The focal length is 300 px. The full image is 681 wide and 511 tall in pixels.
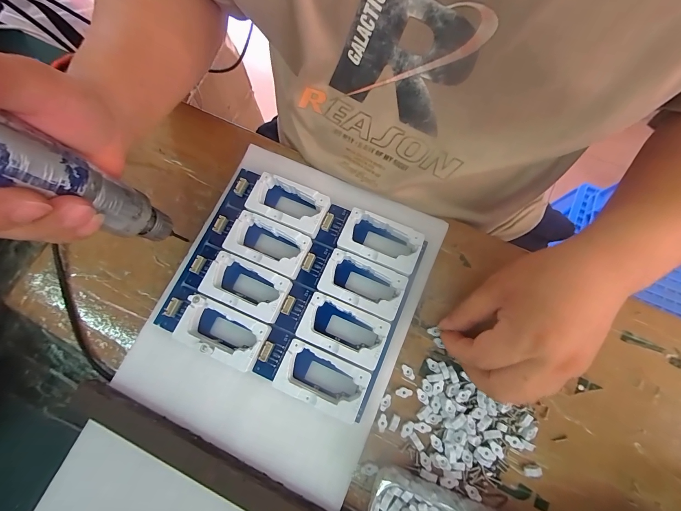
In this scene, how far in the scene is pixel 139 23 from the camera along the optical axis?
0.251 meters

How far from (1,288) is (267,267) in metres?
0.257

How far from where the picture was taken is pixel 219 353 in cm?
24.0

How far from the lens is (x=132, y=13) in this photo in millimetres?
254

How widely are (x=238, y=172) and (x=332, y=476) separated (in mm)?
274

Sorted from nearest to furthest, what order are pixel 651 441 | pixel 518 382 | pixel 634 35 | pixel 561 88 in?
pixel 634 35 < pixel 561 88 < pixel 518 382 < pixel 651 441

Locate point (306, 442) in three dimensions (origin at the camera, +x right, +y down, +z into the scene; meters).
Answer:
(-0.027, 0.146, 0.239)

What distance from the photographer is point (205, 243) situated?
282mm

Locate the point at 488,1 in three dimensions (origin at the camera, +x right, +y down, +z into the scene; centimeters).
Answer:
(8.0, -13.7, 16.5)

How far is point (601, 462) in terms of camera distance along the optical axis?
24.0cm

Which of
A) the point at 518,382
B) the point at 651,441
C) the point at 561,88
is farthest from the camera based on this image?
the point at 651,441

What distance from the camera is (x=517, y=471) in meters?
0.240

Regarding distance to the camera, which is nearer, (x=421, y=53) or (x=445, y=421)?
(x=421, y=53)

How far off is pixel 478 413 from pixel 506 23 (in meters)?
0.265

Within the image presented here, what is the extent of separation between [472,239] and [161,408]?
307mm

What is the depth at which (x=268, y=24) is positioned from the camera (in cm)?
23.6

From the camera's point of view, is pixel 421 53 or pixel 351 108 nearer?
pixel 421 53

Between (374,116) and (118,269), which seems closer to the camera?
(374,116)

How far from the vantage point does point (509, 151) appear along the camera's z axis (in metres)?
0.220

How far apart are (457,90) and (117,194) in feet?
0.783

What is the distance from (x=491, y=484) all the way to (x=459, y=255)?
0.186 metres

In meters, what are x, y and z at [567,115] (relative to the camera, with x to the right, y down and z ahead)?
(0.141, -0.087, 0.189)

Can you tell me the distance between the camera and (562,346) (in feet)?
0.601
